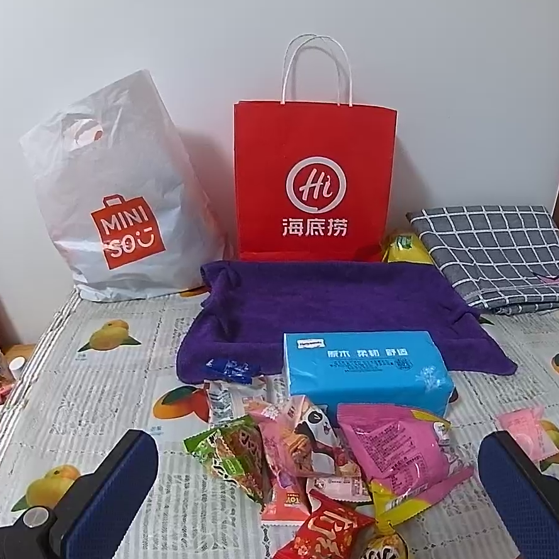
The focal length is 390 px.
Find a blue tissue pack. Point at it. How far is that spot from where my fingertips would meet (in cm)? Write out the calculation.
Where the fingertips would meet: at (316, 424), depth ≈ 13.1 cm
Blue tissue pack: at (330, 368), depth ≈ 34.6 cm
Forward = object depth − fingertip depth = 34.6 − 13.1 = 21.5 cm
Right of the fingertips ≈ 1.2 cm
Down from the fingertips ≈ 0.5 cm
Distance = √(forward² + right² + down²) = √(21.5² + 1.2² + 0.5²) = 21.5 cm
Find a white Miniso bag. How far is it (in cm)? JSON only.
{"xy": [124, 205], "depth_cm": 44.6}
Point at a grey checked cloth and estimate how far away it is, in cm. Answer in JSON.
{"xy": [508, 260], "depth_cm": 62.4}
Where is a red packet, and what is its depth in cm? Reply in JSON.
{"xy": [319, 549], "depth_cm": 23.6}
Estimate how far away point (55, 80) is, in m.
0.428
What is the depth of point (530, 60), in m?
0.529
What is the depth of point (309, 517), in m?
0.256
